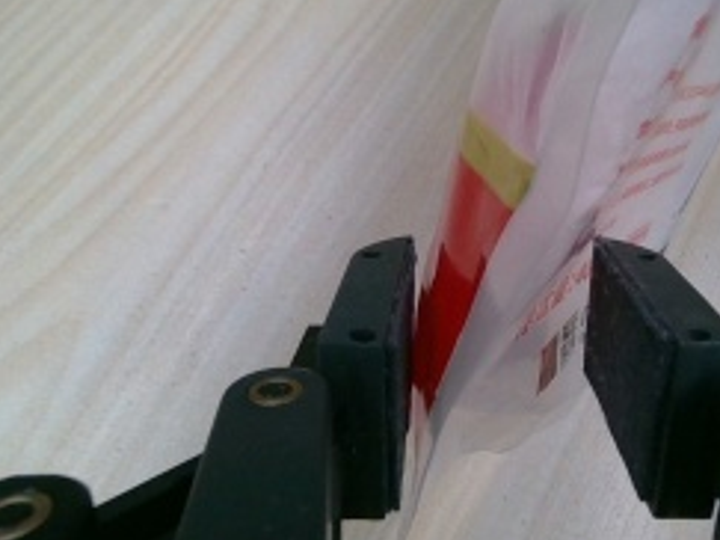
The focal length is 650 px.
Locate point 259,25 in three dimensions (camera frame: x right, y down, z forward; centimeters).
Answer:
(-3.3, -8.2, 22.8)

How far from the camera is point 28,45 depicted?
226mm

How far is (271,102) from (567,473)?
5.69 inches

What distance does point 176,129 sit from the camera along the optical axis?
0.211 metres

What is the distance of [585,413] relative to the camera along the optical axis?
16.8 centimetres

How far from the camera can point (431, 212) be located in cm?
19.6

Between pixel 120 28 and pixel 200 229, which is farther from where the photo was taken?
pixel 120 28

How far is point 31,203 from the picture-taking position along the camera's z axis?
20.2 centimetres

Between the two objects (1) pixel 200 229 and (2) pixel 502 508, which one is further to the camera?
(1) pixel 200 229

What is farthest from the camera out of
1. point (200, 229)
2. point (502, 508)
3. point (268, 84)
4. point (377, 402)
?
point (268, 84)

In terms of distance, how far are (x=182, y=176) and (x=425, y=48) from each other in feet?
0.297

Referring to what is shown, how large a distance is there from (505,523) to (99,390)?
11.0 cm

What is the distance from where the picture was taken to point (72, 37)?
22.7cm

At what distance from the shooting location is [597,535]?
0.508 feet

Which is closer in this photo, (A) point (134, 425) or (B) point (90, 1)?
(A) point (134, 425)

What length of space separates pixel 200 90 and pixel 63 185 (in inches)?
1.96

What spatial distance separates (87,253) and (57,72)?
0.066 meters

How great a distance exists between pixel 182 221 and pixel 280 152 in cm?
3.6

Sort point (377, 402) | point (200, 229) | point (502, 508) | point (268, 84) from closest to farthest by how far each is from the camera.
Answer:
point (377, 402) < point (502, 508) < point (200, 229) < point (268, 84)

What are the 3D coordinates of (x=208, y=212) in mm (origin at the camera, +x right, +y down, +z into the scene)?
(-43, -17, 199)

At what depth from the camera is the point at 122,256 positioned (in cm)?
19.3

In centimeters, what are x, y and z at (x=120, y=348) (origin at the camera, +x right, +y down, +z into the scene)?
(-6.3, 2.1, 18.2)

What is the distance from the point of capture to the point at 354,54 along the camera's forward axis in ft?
0.728
